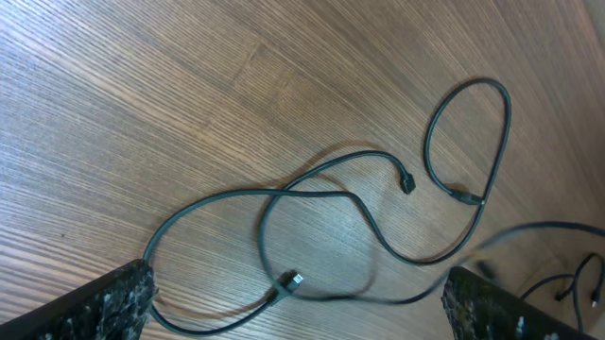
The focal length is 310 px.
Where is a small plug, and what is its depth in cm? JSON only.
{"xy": [290, 279], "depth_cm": 33.1}
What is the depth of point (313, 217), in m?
0.318
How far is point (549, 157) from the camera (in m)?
0.437
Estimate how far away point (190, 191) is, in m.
0.263
